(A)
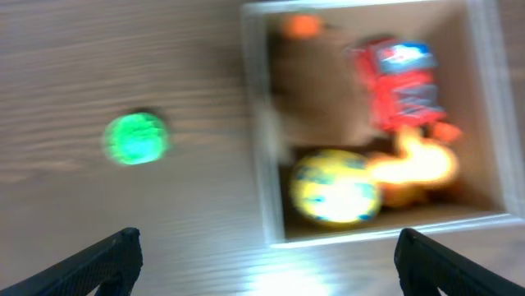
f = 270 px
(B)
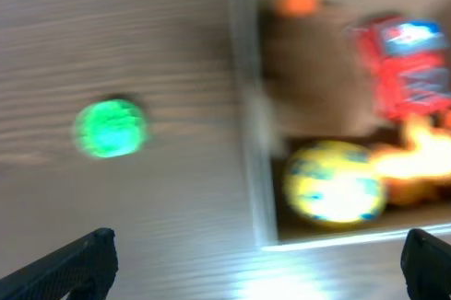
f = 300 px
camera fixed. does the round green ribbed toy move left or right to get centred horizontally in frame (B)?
right
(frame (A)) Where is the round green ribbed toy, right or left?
left
